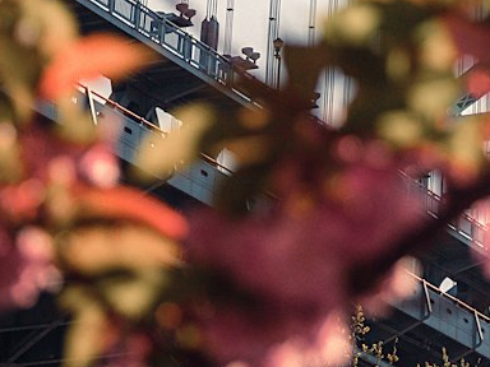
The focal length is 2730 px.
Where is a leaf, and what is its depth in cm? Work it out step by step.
Pixel: (116, 247)
Endpoints: (60, 247), (178, 249)
Size in pixels = √((178 − 60)² + (249 − 247)²) = 118 px
Actual size ≈ 5.1 cm
Depth = focal length × actual size / size in pixels = 2730 × 5.1 / 118 = 118.0 cm
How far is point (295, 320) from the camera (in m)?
1.094
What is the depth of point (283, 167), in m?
1.116
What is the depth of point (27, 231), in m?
1.187
